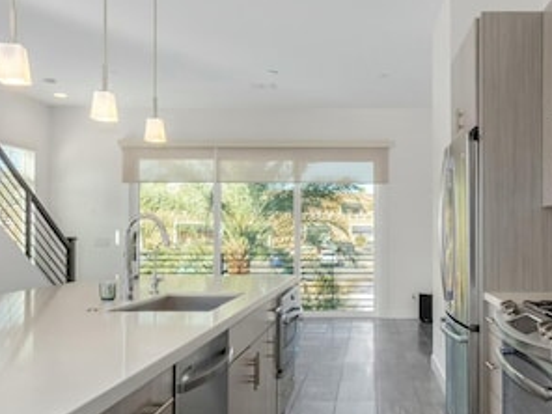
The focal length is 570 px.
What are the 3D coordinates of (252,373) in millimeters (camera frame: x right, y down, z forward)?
(-88, 747, 2628)

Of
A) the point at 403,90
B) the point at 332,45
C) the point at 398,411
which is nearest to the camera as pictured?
the point at 398,411

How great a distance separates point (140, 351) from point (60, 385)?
0.33 metres

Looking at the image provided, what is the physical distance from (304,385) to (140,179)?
4710mm

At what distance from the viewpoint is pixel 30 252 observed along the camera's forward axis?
5.26 m

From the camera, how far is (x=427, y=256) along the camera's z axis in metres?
7.59

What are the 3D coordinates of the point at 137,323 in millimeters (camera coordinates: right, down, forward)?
(-447, 392, 2046)

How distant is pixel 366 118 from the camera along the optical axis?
787 centimetres

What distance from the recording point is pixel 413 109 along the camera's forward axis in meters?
7.72

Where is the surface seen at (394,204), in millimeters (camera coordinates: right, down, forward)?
(1629, -36, 7663)

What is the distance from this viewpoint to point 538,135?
2.76m

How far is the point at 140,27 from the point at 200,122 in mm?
3220

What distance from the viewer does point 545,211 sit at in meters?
2.74

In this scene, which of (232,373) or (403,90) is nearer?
(232,373)

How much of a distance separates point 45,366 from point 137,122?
731 cm

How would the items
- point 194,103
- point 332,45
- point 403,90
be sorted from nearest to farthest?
point 332,45 → point 403,90 → point 194,103

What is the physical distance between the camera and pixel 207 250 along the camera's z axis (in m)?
8.17

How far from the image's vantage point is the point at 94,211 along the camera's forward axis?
860 centimetres

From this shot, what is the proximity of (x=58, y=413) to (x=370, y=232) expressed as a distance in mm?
6869

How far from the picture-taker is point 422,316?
6.99 meters

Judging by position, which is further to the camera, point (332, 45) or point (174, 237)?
point (174, 237)

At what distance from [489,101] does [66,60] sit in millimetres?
4725

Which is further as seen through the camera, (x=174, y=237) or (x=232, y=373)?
(x=174, y=237)
